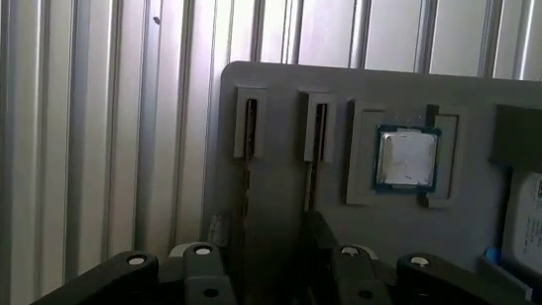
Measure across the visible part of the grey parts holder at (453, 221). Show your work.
Real size ≈ 17.6 cm
Edges: (207, 170), (506, 191)
Size in pixels = √((506 - 207)² + (191 - 170)²) = 300 px
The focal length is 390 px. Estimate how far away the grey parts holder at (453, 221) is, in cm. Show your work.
Depth = focal length · real size / size in pixels = 390 · 17.6 / 300 = 22.9 cm
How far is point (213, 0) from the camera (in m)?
0.220
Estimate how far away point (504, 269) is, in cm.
22.3
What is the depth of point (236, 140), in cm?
20.4
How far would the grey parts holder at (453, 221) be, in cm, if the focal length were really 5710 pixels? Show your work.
Depth = focal length · real size / size in pixels = 5710 · 17.6 / 300 = 335.0 cm
